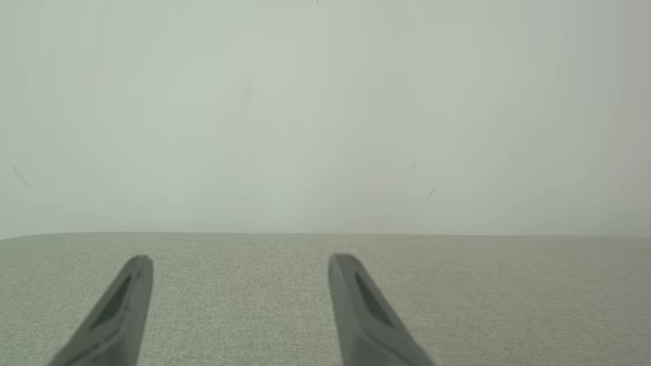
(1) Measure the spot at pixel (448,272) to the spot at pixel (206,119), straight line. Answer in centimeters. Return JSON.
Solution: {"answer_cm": 36.0}
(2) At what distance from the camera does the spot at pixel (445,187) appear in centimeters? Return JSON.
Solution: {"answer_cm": 67.9}
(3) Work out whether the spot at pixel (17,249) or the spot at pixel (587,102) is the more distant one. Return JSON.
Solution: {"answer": "spot at pixel (587,102)"}
